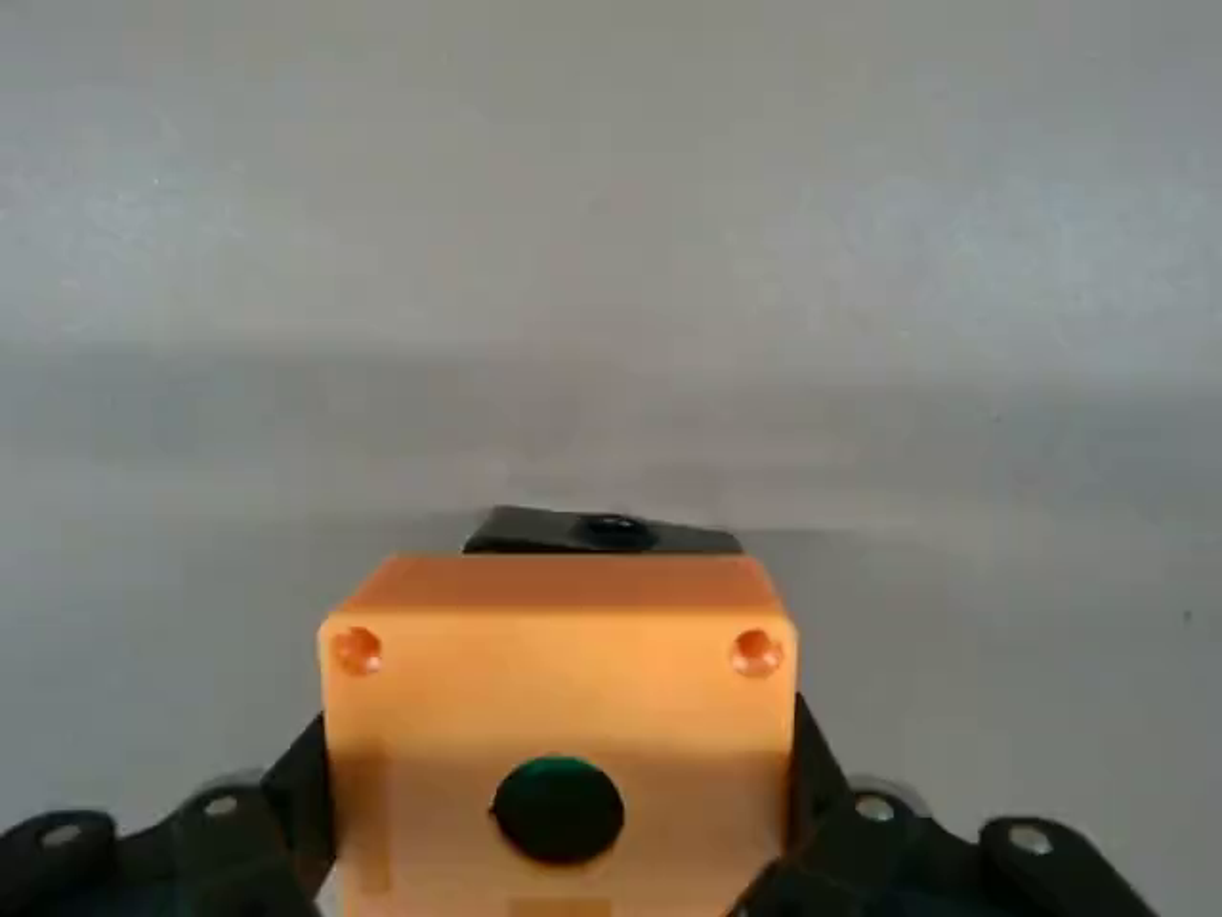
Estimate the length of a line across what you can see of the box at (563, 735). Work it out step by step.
True size ≈ 7.4 cm
Edges: (327, 735), (791, 735)
Size in pixels = 791 - 327 = 464 px
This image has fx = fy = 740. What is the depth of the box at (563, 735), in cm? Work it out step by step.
Depth = focal length · true size / size in pixels = 740 · 7.4 / 464 = 11.8 cm
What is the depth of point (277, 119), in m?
0.185
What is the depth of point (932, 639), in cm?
20.8
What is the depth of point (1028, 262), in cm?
19.0
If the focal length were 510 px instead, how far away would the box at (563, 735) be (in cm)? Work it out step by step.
Depth = focal length · true size / size in pixels = 510 · 7.4 / 464 = 8.1 cm
